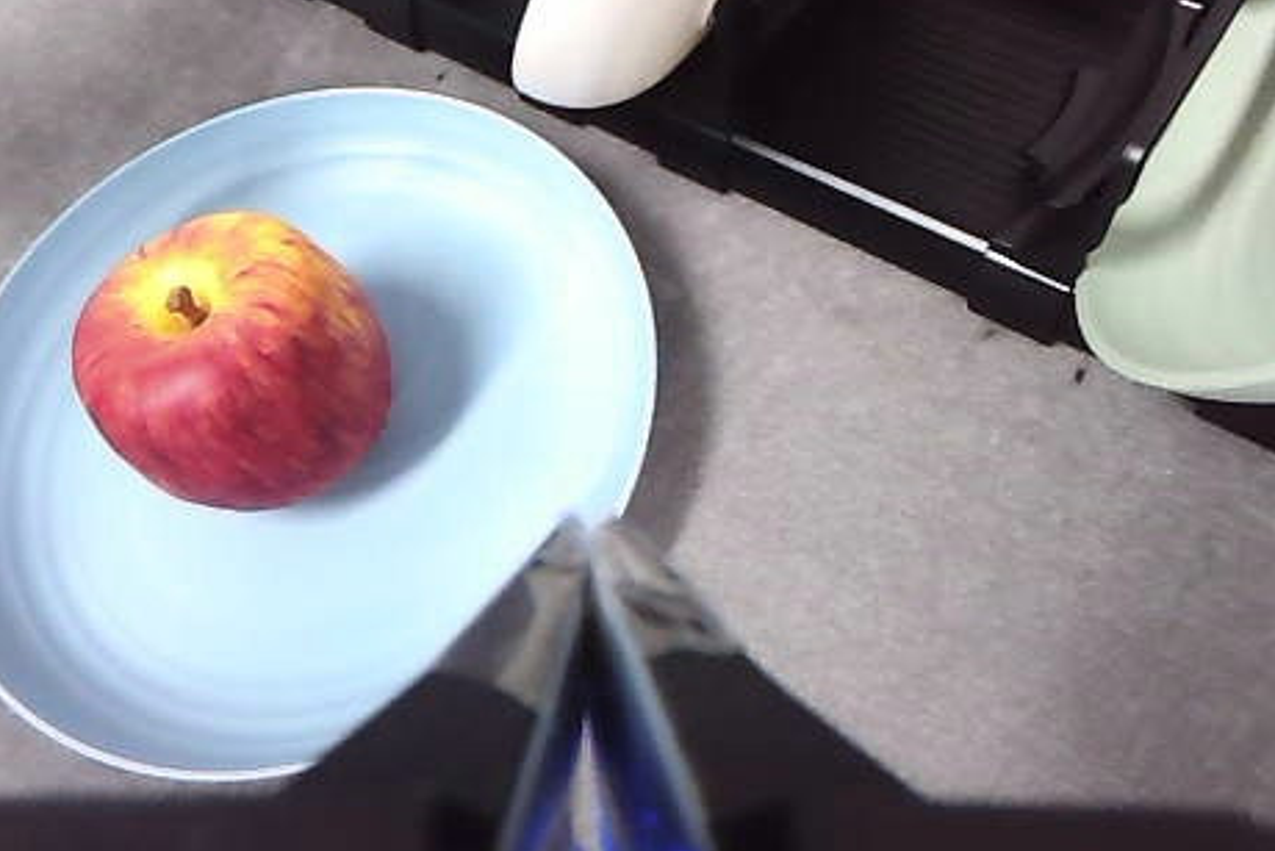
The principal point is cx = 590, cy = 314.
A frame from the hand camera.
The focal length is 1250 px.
**Question:** Tell me the x, y and z of the apple as seen from the camera, in cm, with x right, y down, z forward.
**Answer:** (-8.3, 0.9, 28.5)

